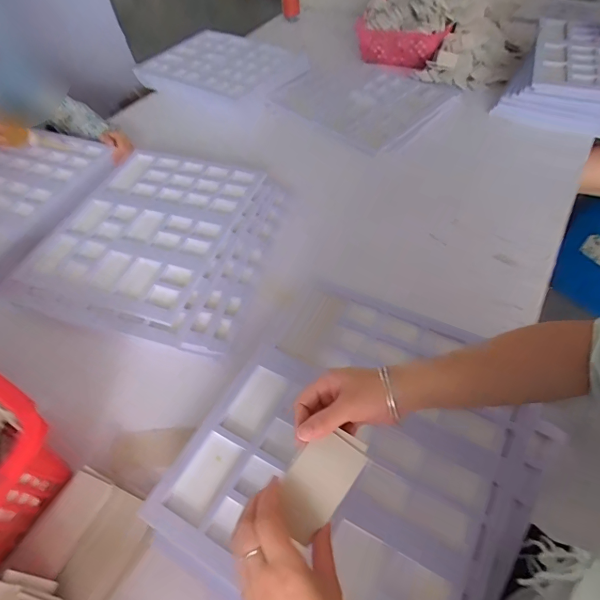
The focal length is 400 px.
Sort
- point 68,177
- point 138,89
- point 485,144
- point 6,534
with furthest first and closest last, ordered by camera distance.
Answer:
point 138,89
point 485,144
point 68,177
point 6,534

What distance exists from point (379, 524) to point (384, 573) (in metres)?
0.046

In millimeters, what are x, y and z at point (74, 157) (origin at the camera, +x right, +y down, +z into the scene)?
(-535, -337, 938)

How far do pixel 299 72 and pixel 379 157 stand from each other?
396 mm

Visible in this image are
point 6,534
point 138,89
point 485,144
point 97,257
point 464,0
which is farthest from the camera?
point 138,89

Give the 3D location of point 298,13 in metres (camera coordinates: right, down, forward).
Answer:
(-0.007, -1.115, 1.540)

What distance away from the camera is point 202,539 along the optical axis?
0.447m

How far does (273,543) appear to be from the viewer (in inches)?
12.17

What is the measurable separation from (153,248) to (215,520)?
1.646 ft

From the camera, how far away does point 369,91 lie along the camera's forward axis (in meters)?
1.138

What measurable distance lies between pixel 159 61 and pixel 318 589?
141.1cm

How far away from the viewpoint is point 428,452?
49.4 centimetres

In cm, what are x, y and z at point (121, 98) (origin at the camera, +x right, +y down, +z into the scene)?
(-68.4, -77.3, 151.5)

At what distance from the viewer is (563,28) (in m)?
1.183

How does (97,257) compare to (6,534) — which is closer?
(6,534)

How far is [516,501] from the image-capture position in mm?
484

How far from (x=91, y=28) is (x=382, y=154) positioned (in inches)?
45.74

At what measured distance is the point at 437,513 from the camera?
17.77 inches

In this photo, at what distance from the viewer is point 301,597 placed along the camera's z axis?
29.2 cm

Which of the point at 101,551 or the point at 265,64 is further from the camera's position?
the point at 265,64

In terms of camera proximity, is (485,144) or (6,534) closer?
(6,534)

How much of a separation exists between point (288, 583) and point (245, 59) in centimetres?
134.8

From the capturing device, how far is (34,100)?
1.437 meters
